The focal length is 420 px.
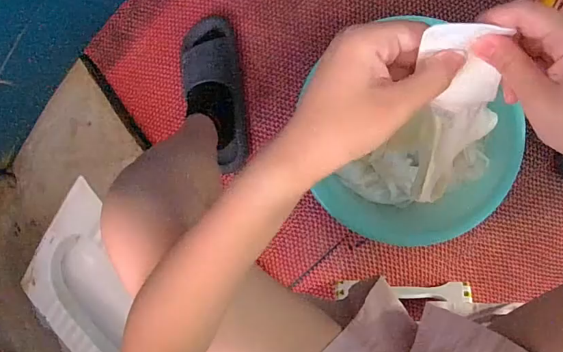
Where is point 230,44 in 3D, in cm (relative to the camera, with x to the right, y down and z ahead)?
(-10.2, -23.2, 73.3)

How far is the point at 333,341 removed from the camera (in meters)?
0.439

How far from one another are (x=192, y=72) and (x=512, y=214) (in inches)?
24.88

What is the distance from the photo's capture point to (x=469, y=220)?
556 millimetres

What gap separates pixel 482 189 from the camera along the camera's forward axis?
0.562 metres

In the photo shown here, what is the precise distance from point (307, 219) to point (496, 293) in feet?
1.255

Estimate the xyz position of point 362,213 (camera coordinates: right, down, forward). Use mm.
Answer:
(122, 57, 628)

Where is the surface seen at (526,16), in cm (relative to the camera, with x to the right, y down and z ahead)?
(12.2, -8.6, 18.1)

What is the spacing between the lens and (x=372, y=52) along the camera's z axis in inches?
8.15

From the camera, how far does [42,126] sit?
2.626ft

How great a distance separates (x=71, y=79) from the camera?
2.582ft

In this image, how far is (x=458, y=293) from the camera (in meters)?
0.653

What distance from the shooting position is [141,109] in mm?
759

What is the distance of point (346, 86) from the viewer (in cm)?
21.1
